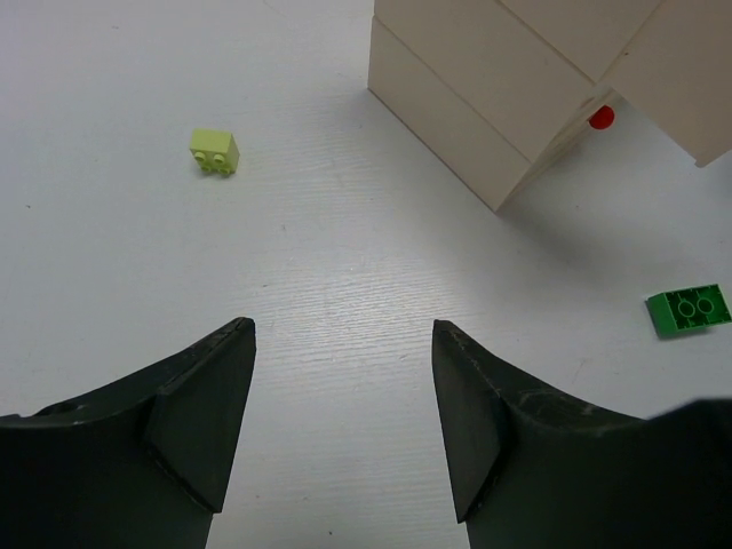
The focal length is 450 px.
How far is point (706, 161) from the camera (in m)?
0.22
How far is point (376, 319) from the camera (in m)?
0.36
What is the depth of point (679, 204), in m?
0.40
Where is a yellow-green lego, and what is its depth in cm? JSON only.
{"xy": [214, 151], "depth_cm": 36.2}
